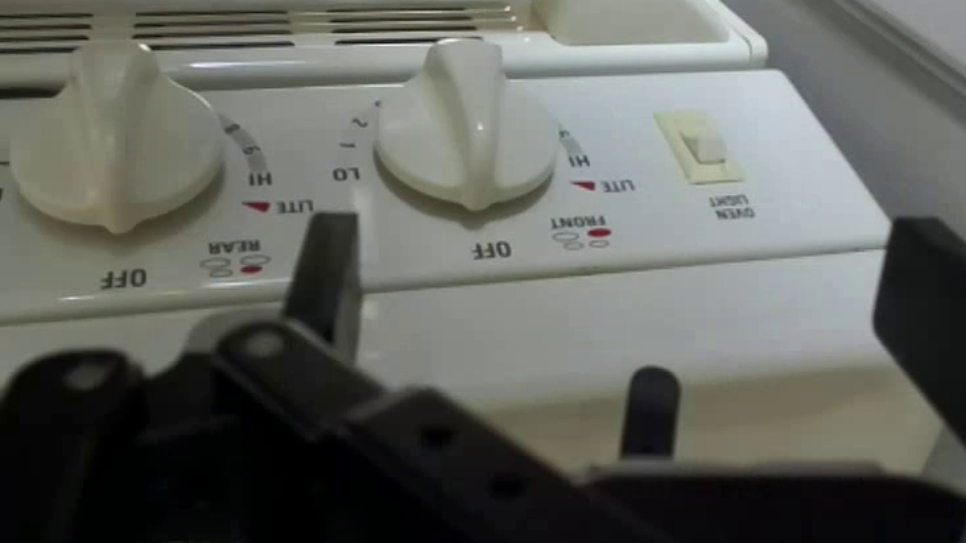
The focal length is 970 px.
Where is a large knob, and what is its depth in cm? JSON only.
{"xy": [116, 156], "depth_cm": 22.5}
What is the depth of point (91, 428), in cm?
10.0
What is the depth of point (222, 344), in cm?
11.9
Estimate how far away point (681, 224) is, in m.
0.26
